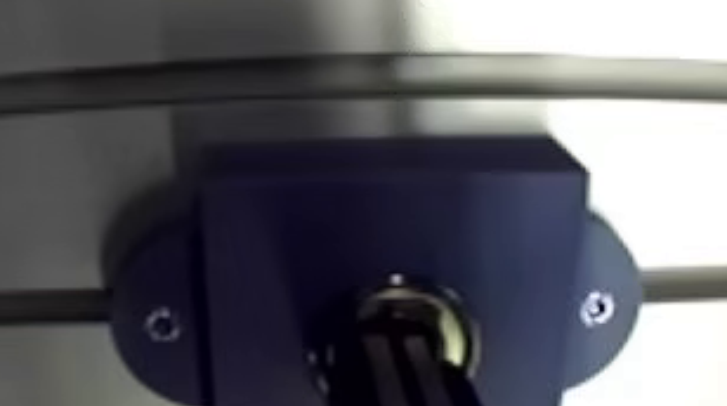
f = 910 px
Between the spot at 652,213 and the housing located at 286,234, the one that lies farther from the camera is the spot at 652,213.
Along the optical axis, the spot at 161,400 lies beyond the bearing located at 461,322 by 3 cm.
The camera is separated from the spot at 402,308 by 17 cm.
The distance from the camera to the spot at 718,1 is 19 cm.
